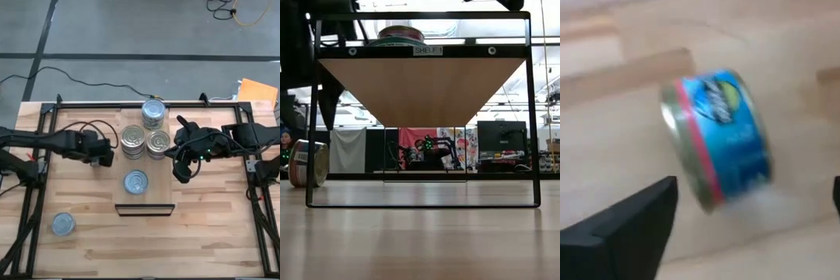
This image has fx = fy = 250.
If I'm the end effector, what's the offset to the blue-labelled can near x=716, y=140 from my fingertips? Roughly is fine. Tell me briefly.
Answer: 2 centimetres left, 1 centimetre up and 2 centimetres forward.
